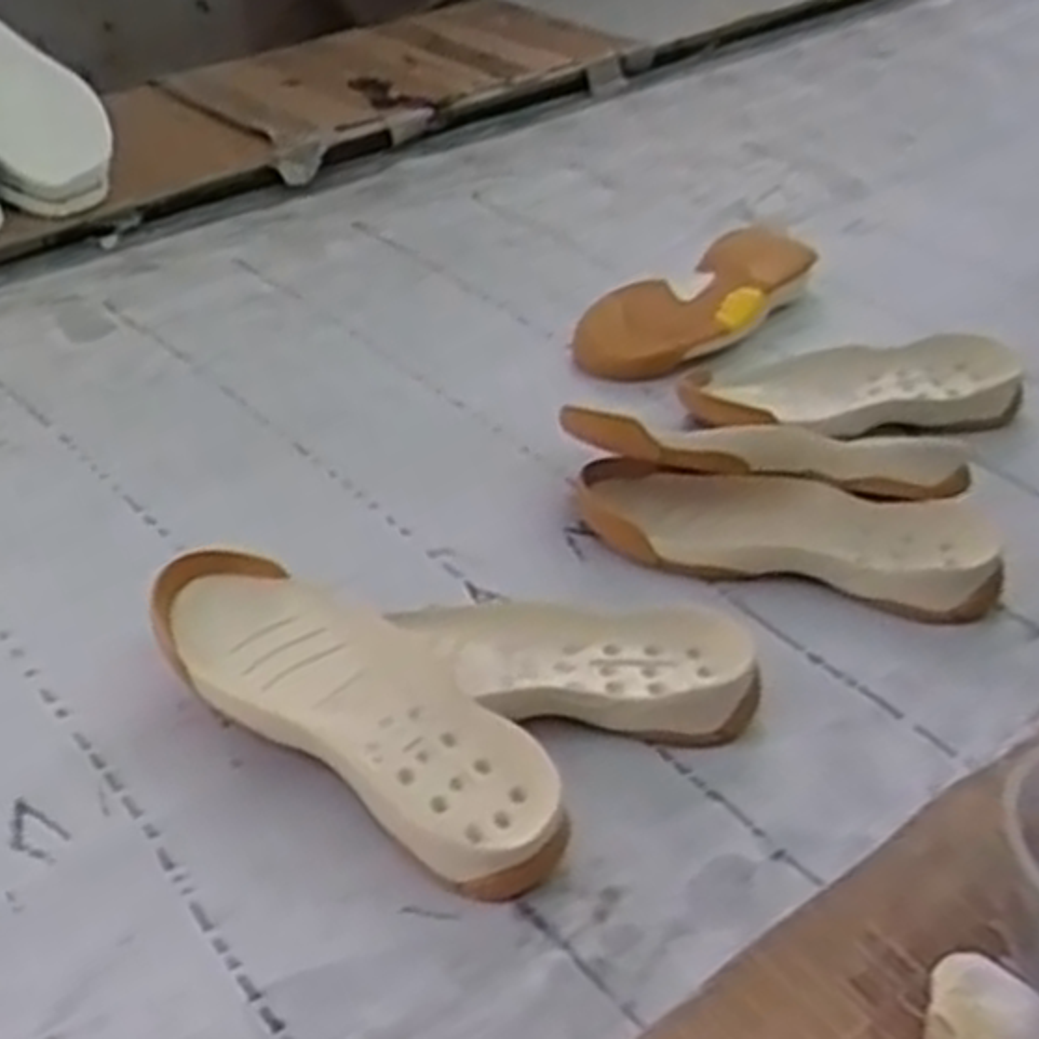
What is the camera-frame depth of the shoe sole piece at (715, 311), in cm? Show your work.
Edge pixels: (576, 366), (811, 248)
Actual span across the line of sight ≈ 20.5 cm
Apparent span = sqrt((811 - 576)^2 + (366 - 248)^2) = 263 px
Focal length ≈ 1390 px
Distance from the camera = focal length * actual span / apparent span = 1390 * 20.5 / 263 = 108.3 cm
